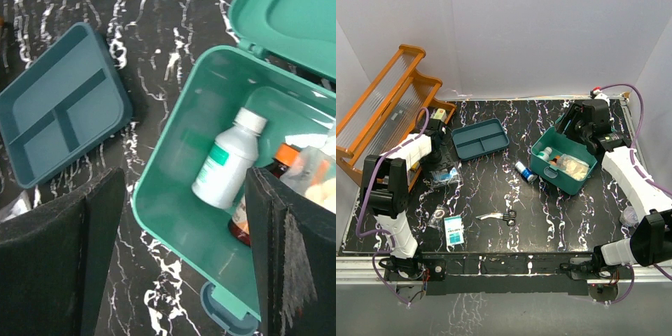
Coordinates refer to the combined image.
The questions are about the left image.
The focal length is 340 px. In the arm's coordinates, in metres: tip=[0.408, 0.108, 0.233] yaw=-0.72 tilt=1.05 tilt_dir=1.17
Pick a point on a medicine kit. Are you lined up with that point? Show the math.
Medicine kit: pixel (186, 221)
Going straight down, the gripper lands at: (280, 168)
Gap right in the image ≈ -0.076 m
Gap up in the image ≈ -0.048 m
Image right, in the arm's axes = (cos(yaw), sin(yaw)) = (cos(-0.72), sin(-0.72)) = (0.752, -0.659)
Image up, in the arm's axes = (-sin(yaw), cos(yaw)) = (0.659, 0.752)
Move = gap right × image right + gap up × image up = -0.076 × (0.752, -0.659) + (-0.048) × (0.659, 0.752) = (-0.089, 0.014) m
Goal = tip + move = (0.408, 0.108) + (-0.089, 0.014) = (0.319, 0.122) m
Length of the move = √((-0.089)² + 0.014²) = 0.090 m
Lined up (within 0.02 m)? 0.090 ≥ 0.02, so no
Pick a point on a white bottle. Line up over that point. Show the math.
White bottle: pixel (227, 162)
Going straight down, the gripper lands at: (280, 168)
Gap right in the image ≈ -0.049 m
Gap up in the image ≈ 0.005 m
Image right, in the arm's axes = (cos(yaw), sin(yaw)) = (cos(-0.72), sin(-0.72)) = (0.752, -0.659)
Image up, in the arm's axes = (-sin(yaw), cos(yaw)) = (0.659, 0.752)
Move = gap right × image right + gap up × image up = -0.049 × (0.752, -0.659) + 0.005 × (0.659, 0.752) = (-0.034, 0.036) m
Goal = tip + move = (0.408, 0.108) + (-0.034, 0.036) = (0.374, 0.144) m
Length of the move = √((-0.034)² + 0.036²) = 0.050 m
Lined up already (within 0.02 m)? 0.050 ≥ 0.02, so no
